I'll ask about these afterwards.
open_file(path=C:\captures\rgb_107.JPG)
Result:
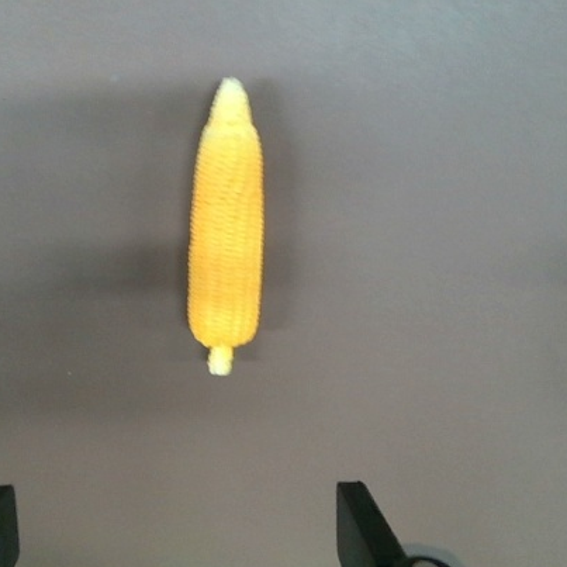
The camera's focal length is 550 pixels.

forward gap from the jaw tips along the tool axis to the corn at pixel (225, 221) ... 19.3 centimetres
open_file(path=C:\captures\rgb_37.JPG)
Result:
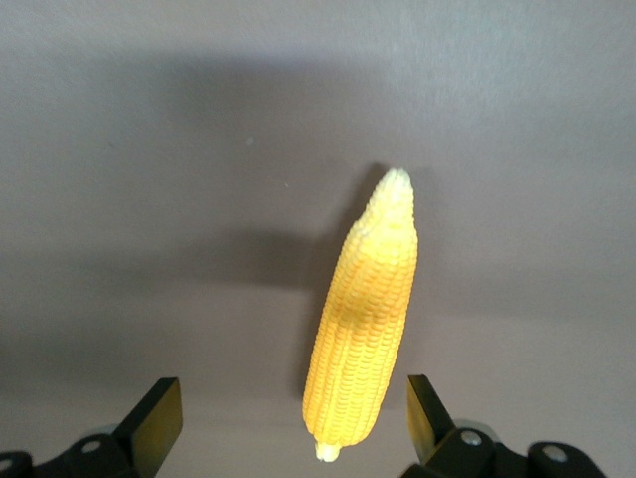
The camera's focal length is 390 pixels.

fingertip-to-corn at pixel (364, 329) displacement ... right: 3.4 centimetres, up: 0.9 centimetres, forward: 3.9 centimetres
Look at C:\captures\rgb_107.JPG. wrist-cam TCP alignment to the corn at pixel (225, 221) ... right: 2.0 centimetres, up: 8.3 centimetres
